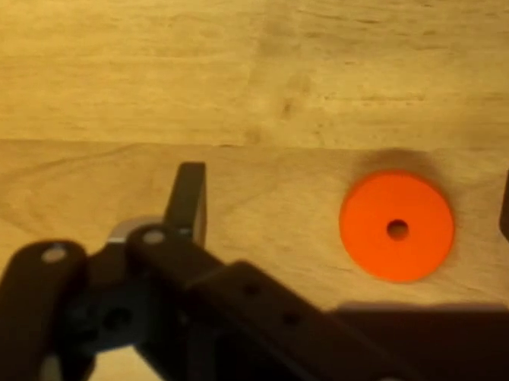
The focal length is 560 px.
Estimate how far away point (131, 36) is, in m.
0.203
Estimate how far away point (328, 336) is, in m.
0.079
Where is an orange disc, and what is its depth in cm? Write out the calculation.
Pixel: (394, 216)
Opposite edges: (349, 191), (442, 261)
Apparent size = sqrt((442 - 349)^2 + (261 - 191)^2) = 116 px
Physical size: about 3.7 cm
Depth = focal length * physical size / apparent size = 560 * 3.7 / 116 = 17.9 cm
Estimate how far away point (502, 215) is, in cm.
16.2
